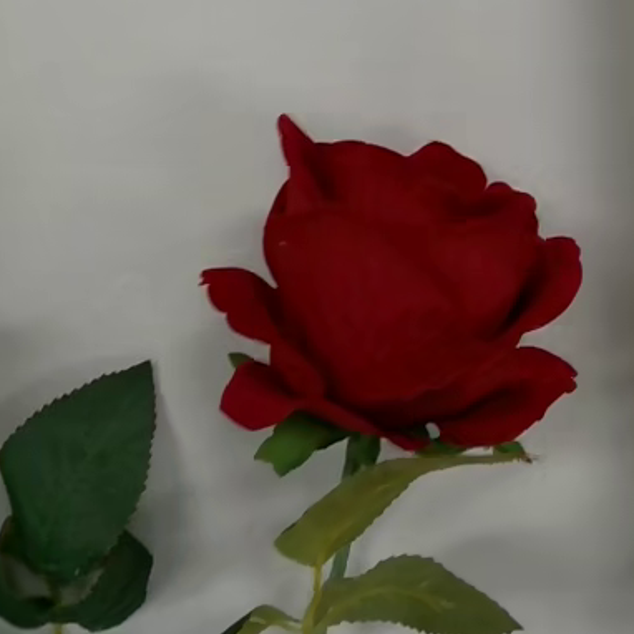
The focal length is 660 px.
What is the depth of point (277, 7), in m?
0.180
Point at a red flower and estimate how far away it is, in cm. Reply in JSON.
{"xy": [382, 291], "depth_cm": 13.4}
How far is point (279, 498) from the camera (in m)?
0.211
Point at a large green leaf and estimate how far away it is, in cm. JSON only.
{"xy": [70, 483], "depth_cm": 19.6}
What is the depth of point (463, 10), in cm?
17.8
